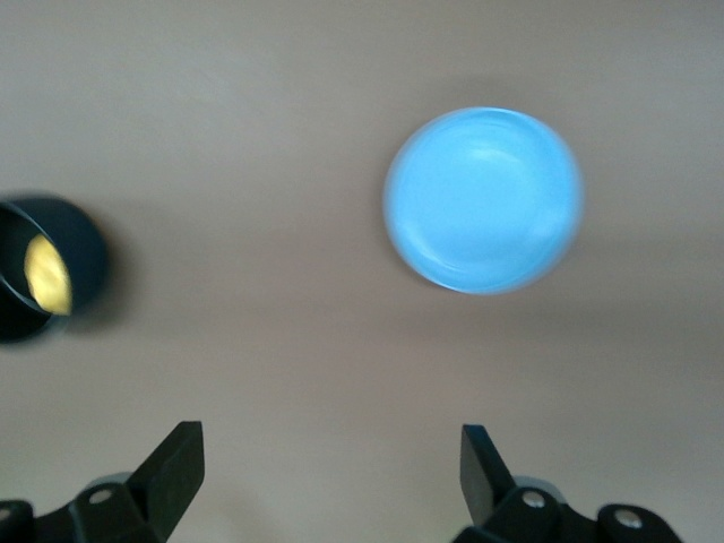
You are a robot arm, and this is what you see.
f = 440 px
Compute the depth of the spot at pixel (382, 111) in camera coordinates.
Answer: 47.7 cm
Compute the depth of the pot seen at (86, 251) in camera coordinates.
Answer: 49.8 cm
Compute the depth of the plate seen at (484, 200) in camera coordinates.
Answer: 48.8 cm
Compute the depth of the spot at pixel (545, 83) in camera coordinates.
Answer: 46.0 cm
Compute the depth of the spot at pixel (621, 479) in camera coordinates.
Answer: 57.0 cm
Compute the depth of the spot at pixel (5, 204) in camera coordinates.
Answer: 43.6 cm
